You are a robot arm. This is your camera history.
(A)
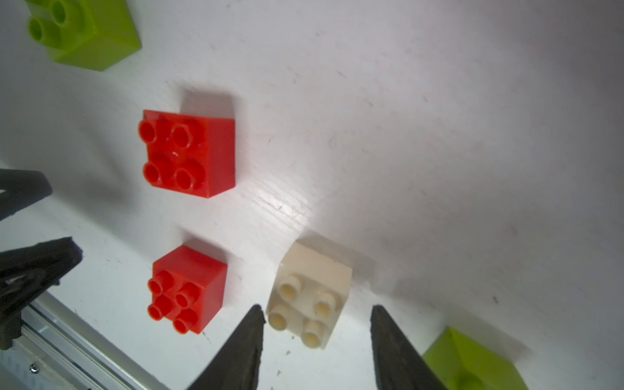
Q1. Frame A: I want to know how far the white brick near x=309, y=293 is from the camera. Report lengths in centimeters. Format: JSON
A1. {"value_cm": 9.0}

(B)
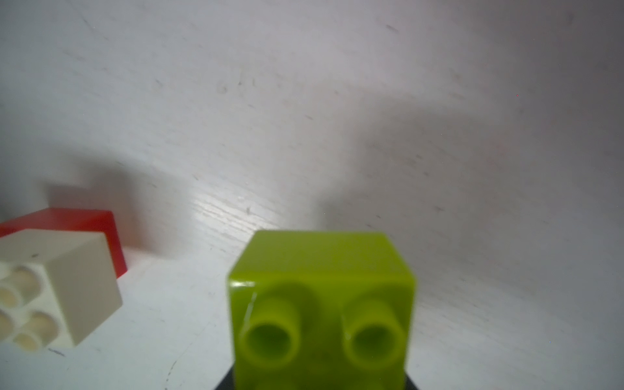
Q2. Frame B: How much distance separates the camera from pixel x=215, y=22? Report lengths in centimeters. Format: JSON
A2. {"value_cm": 7.5}

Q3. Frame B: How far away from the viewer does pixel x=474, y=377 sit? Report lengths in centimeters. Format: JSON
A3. {"value_cm": 11.9}

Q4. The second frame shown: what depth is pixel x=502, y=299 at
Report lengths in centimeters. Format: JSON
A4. {"value_cm": 10.4}

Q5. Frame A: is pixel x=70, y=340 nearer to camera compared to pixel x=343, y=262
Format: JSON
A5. {"value": false}

